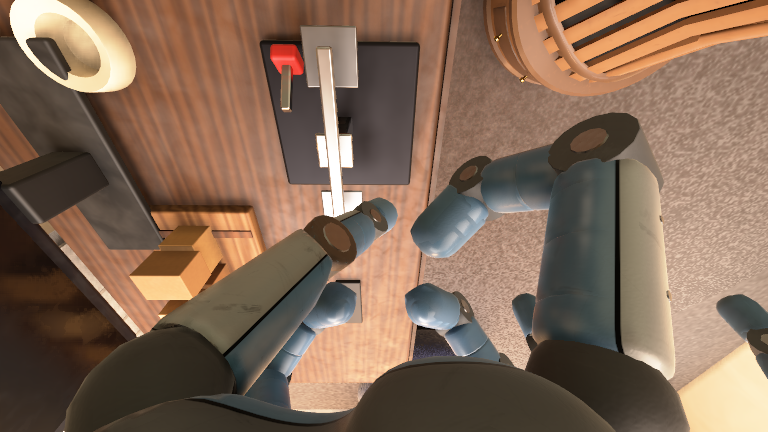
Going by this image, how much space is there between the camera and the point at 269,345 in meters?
0.061

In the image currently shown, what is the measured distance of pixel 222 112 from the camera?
430 millimetres

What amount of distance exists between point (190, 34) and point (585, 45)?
907 millimetres

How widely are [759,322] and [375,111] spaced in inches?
16.69

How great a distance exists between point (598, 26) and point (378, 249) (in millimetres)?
776

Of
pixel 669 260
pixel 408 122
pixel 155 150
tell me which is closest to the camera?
pixel 408 122

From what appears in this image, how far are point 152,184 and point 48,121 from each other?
0.479ft

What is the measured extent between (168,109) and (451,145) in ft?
3.441

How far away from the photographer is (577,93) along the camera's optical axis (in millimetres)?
858

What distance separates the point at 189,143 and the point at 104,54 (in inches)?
5.56

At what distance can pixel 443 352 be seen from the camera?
1.633 m

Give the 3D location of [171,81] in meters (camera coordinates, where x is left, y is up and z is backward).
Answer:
(0.316, 0.200, -0.405)

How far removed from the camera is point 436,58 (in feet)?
1.281

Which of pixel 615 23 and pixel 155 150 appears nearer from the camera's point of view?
pixel 155 150

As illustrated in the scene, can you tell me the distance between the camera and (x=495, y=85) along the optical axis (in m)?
1.098

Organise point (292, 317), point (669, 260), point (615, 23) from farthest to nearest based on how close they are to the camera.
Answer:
point (669, 260), point (615, 23), point (292, 317)

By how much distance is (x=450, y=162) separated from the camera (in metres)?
1.287

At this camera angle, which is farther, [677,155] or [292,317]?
[677,155]

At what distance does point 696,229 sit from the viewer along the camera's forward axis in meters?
1.528

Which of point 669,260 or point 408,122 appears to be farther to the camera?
point 669,260

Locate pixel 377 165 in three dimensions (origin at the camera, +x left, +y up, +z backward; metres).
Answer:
(0.011, 0.087, -0.468)

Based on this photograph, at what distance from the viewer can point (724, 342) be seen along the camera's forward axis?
219.1cm

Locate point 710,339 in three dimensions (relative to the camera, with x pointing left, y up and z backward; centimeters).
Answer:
(-259.7, -98.2, -216.4)
